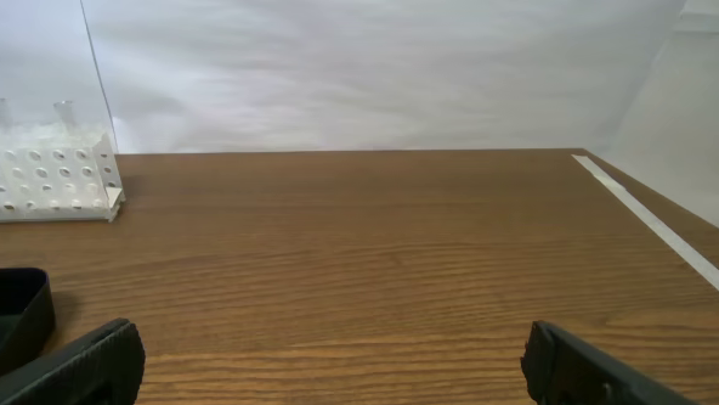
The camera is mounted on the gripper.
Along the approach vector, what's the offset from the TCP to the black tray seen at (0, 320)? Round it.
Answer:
16 centimeters.
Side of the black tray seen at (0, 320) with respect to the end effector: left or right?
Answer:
Left.
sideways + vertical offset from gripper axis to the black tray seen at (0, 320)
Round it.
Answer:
Left 27 centimeters, then down 14 centimeters.
